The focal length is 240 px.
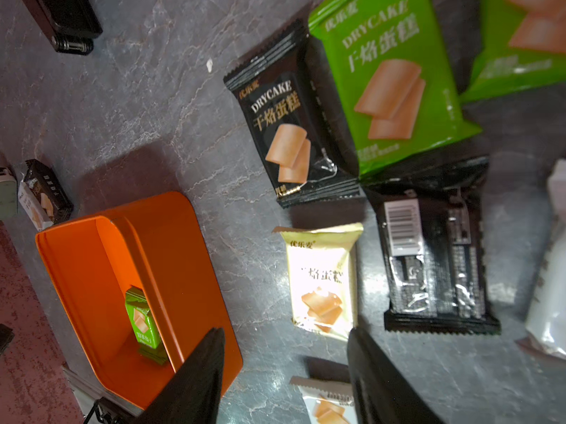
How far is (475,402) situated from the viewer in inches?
5.61

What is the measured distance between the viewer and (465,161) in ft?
0.33

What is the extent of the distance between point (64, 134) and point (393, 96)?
0.36m

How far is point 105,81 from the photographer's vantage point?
8.57 inches

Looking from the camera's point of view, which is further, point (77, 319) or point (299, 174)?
point (77, 319)

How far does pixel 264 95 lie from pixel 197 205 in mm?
113

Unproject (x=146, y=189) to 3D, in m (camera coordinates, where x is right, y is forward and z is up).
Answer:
(-0.134, 0.234, 0.020)

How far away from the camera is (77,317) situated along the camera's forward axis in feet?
0.90

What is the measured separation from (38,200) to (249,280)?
1.131 feet

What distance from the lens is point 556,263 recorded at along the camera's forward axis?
97 millimetres

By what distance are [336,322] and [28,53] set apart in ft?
1.37

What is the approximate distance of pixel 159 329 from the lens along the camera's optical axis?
17.4 cm

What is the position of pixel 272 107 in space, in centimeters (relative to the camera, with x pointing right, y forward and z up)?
(-0.6, 13.1, 5.4)

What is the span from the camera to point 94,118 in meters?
0.24

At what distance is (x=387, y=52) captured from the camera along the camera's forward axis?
0.10m

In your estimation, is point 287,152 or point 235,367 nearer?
point 287,152

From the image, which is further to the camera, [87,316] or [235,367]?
[87,316]
